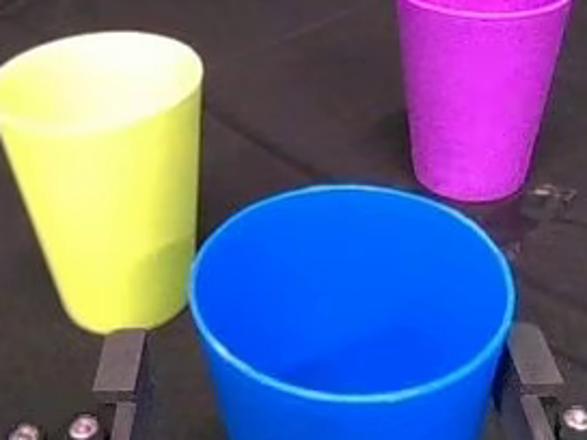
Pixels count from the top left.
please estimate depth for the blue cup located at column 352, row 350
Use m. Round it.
Somewhere near 0.22 m.
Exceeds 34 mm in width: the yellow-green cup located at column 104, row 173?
Yes.
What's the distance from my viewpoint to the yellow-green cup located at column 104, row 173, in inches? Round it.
Maybe 9 in.
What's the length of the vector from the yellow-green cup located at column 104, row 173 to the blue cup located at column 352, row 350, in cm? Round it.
About 8 cm.
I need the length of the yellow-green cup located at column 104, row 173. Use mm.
It measures roughly 95 mm.
